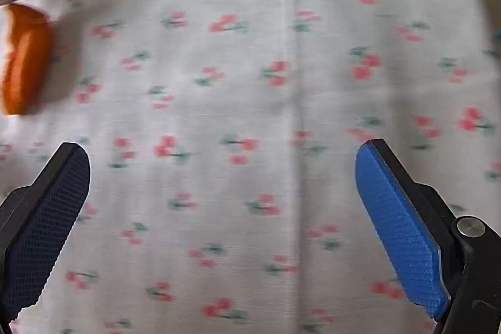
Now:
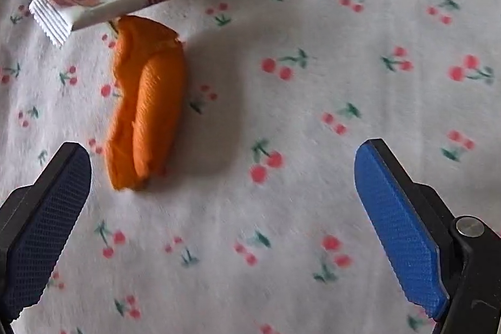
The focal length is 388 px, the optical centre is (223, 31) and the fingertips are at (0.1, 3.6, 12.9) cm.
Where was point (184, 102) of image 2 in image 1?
[48, 57]
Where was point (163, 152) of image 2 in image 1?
[33, 89]
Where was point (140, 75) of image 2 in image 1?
[20, 40]
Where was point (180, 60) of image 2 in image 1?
[47, 31]
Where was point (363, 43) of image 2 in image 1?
[156, 11]
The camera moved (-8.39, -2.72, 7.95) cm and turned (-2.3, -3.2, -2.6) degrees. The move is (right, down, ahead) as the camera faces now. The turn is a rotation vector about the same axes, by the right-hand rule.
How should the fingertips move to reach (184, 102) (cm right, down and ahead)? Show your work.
Match in image 1: (48, 57)
Lens distortion: too large to triangulate
Estimated depth: about 15.9 cm
Right of the camera = (x - centre x) * depth / focal length = (184 - 223) * 15.9 / 388 = -1.6 cm
Down from the camera = (y - centre y) * depth / focal length = (102 - 31) * 15.9 / 388 = 2.9 cm
Offset = (right, down, depth) - fingertips = (-1.6, 2.9, 15.9) - (0.1, 3.6, 12.9) = (-1.7, -0.7, 3.0) cm
Between the fingers? no
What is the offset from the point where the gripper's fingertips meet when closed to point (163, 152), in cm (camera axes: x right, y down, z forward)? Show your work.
Match in image 1: (33, 89)
Lens distortion: too large to triangulate
Estimated depth: about 14.1 cm
Right of the camera: about -2.3 cm
Down from the camera: about 4.6 cm
Offset = (right, down, depth) - fingertips = (-2.3, 4.6, 14.1) - (0.1, 3.6, 12.9) = (-2.4, 1.0, 1.2) cm
Between the fingers? maybe
